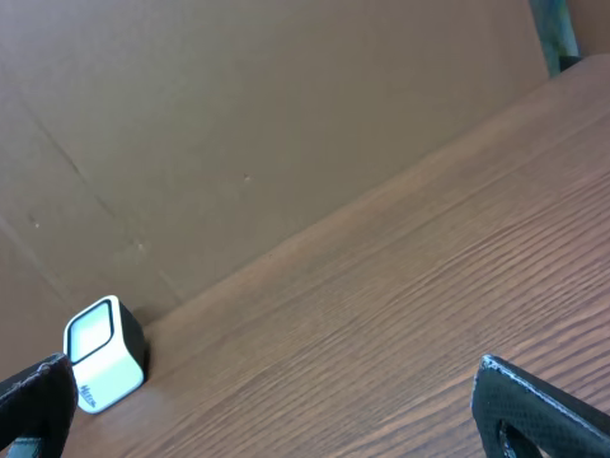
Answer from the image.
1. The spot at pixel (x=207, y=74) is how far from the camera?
21.5 in from the camera.
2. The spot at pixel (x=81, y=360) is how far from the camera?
19.3 in from the camera.
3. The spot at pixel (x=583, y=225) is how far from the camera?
14.2 in from the camera.
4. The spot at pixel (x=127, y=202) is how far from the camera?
23.0 in from the camera.
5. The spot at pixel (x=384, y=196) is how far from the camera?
23.4 in from the camera.
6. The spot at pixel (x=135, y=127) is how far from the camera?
21.7 in from the camera.
